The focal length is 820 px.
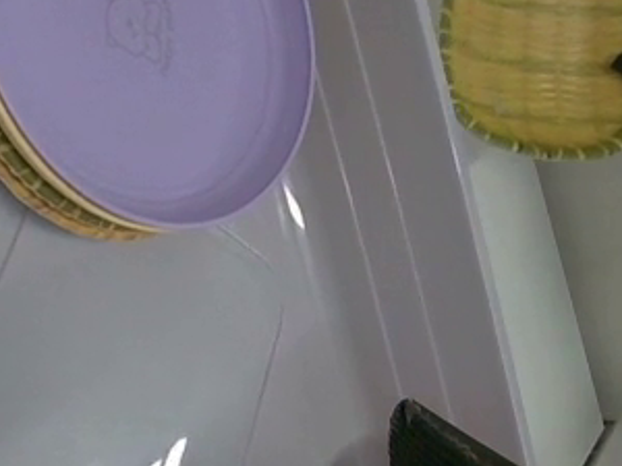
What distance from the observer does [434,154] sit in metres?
0.51

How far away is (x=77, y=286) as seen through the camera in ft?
1.30

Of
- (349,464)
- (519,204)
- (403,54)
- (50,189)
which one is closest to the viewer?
(50,189)

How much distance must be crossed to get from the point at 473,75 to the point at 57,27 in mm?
360

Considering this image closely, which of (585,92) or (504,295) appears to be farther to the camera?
(504,295)

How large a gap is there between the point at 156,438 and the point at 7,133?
0.18 metres

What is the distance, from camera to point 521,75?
652 mm

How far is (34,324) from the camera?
37.1 centimetres

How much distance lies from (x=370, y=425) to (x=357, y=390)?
0.03m

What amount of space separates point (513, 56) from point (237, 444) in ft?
1.21

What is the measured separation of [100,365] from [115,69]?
14.5 cm

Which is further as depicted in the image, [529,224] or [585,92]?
[529,224]

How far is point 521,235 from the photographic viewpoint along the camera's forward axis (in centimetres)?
83.9

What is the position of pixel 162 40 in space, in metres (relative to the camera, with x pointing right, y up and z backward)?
(-0.074, 0.095, -0.407)

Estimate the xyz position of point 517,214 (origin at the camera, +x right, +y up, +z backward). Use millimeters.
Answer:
(197, 16, -837)

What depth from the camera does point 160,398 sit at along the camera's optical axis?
0.42m

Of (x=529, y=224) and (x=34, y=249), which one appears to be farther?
(x=529, y=224)

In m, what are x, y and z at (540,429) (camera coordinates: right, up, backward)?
(0.218, -0.190, -0.808)

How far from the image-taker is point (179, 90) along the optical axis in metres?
0.41

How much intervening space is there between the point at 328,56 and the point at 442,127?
0.08 metres

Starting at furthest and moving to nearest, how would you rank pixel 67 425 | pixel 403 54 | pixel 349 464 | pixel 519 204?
1. pixel 519 204
2. pixel 349 464
3. pixel 403 54
4. pixel 67 425

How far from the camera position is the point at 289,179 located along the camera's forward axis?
1.765 feet

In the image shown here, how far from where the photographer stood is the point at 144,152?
1.270ft
